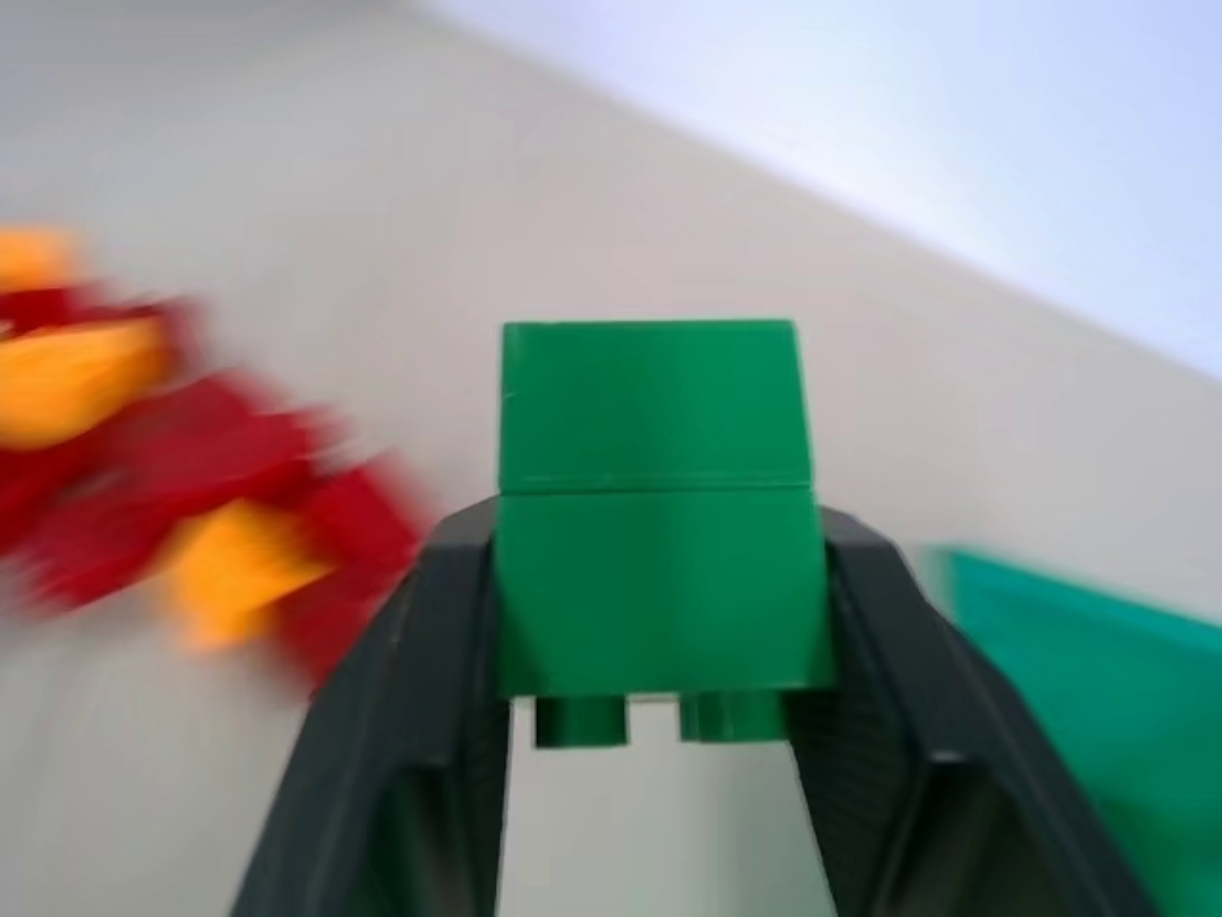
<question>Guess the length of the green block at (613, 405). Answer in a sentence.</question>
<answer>The longest measurement of the green block at (613, 405) is around 3.1 centimetres.</answer>
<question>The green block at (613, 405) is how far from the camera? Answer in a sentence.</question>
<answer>From the lens, the green block at (613, 405) is about 7.7 centimetres away.</answer>
